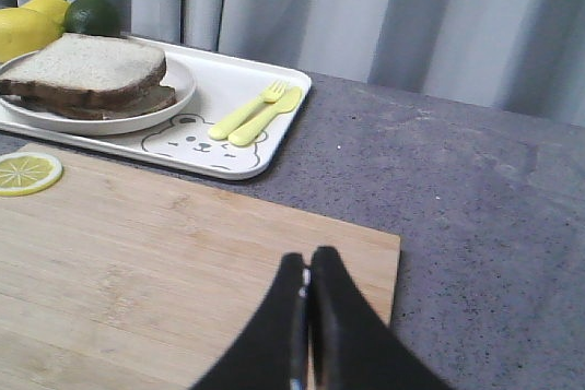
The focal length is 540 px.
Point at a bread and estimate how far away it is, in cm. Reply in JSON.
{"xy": [83, 71], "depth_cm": 52.5}
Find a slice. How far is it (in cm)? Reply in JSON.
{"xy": [15, 173], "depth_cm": 42.3}
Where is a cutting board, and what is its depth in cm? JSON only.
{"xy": [109, 282], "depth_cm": 34.4}
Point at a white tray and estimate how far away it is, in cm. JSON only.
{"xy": [178, 144], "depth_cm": 52.7}
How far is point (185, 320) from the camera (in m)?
0.324
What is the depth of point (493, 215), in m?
0.492
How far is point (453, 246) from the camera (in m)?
0.445
